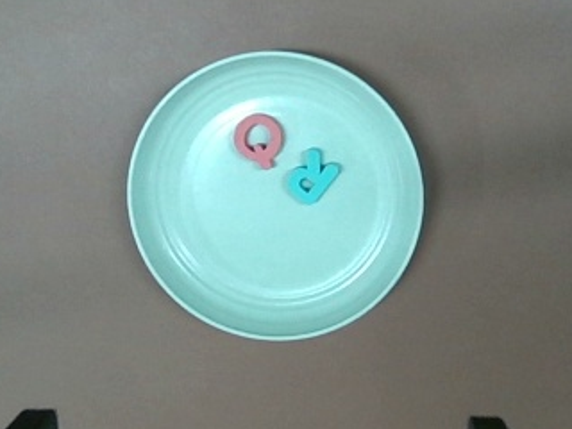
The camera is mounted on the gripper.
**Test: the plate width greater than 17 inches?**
No.

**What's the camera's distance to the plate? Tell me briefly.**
Close to 19.1 inches.

